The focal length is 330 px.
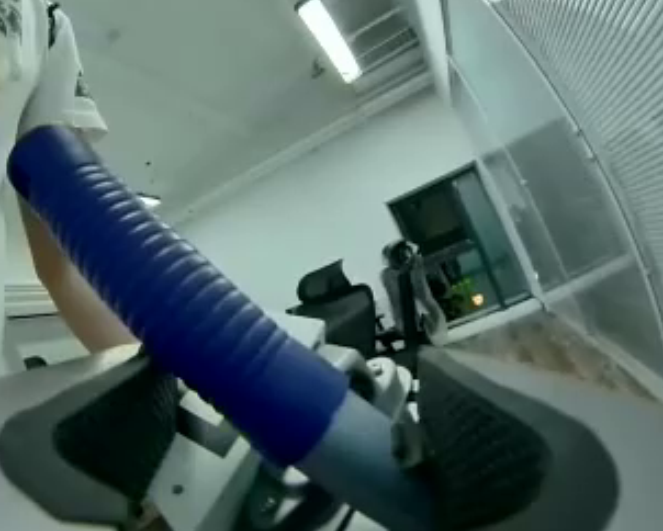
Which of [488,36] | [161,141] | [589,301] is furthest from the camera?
[161,141]

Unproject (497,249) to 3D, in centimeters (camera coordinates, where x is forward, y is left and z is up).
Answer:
(412.4, -212.5, 14.8)

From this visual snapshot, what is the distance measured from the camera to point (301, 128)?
4.31 metres

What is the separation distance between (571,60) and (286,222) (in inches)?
160.31

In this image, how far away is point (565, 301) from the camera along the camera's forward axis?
8.652ft

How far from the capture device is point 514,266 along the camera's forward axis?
13.389 feet

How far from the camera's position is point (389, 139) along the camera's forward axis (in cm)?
411.4

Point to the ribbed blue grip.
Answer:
(178,286)

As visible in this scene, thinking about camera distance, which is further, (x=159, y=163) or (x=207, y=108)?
(x=159, y=163)

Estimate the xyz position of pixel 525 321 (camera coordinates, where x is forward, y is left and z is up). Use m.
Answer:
(3.490, -2.108, -0.673)

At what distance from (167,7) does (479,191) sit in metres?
4.13

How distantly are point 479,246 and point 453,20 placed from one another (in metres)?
2.94

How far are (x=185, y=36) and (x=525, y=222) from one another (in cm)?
375.9

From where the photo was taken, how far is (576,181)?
141.7cm

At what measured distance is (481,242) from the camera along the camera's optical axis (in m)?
4.16

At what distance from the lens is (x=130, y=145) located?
12.122ft

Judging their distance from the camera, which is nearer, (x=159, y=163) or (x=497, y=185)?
(x=497, y=185)

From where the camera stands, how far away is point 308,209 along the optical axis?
4551 millimetres
